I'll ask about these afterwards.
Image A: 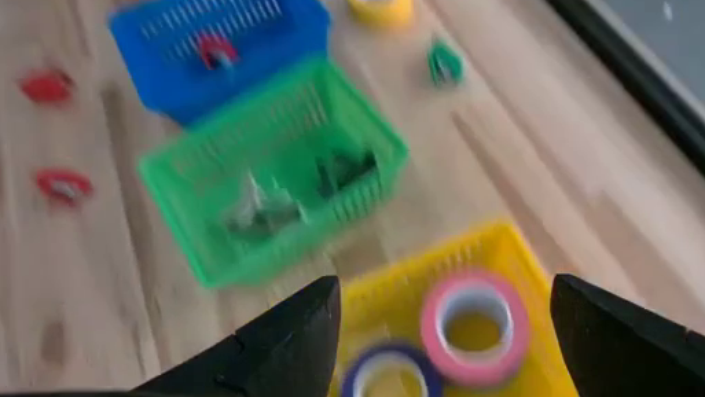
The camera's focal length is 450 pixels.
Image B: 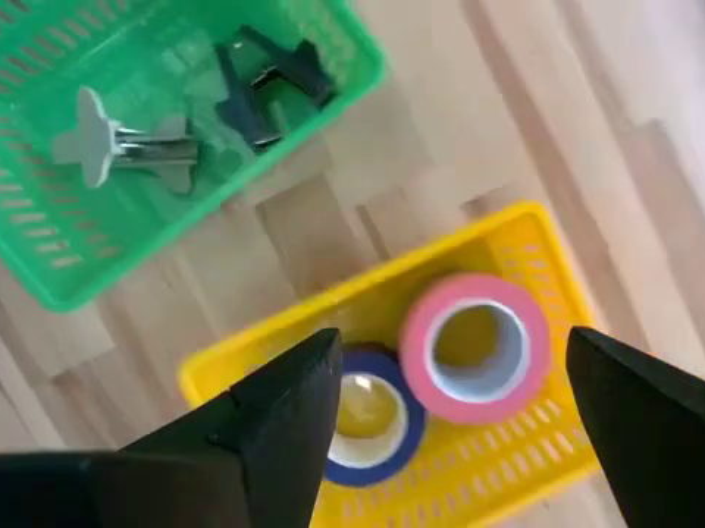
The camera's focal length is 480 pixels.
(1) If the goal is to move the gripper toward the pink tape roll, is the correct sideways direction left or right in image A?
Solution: Right.
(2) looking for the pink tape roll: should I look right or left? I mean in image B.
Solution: Right.
